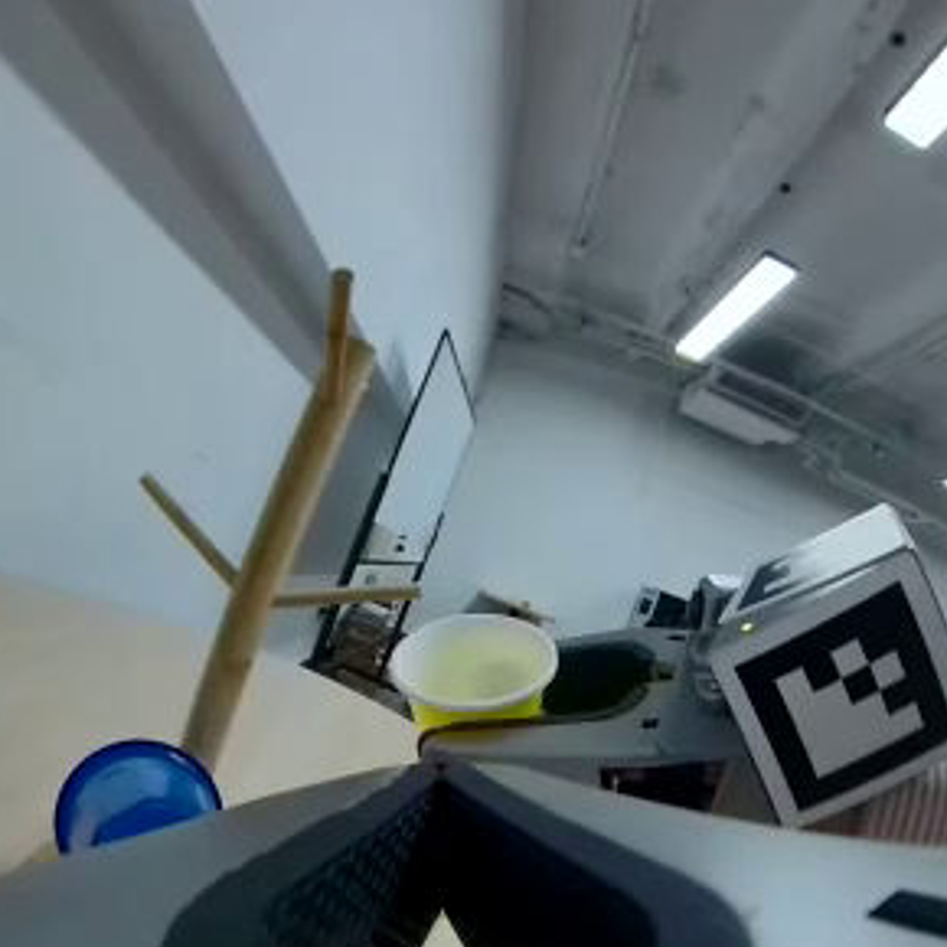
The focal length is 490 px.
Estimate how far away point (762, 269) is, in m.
2.08
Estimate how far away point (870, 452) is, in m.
3.70
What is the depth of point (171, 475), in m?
1.01
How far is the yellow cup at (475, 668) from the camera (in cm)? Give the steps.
Actual span: about 7.2 cm
Edge pixels: (390, 677), (555, 660)
Apparent span = sqrt((555 - 390)^2 + (677 - 660)^2) = 166 px
Depth = focal length * actual span / apparent span = 490 * 7.2 / 166 = 21.3 cm
